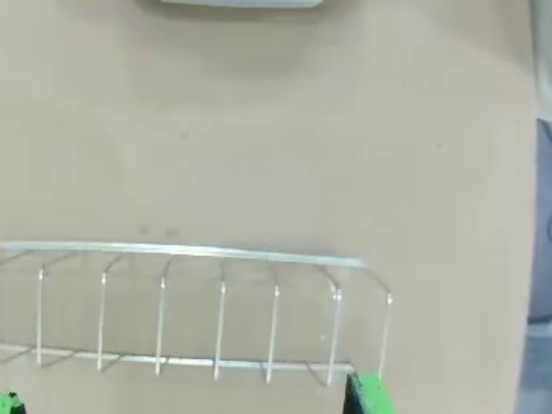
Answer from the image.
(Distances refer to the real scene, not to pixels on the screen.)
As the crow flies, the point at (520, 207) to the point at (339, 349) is 0.20 meters.
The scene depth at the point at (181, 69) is 0.44 meters.
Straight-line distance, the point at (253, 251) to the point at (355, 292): 0.09 meters.
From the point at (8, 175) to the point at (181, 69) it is 0.17 meters.
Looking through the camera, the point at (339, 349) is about 0.44 meters away.
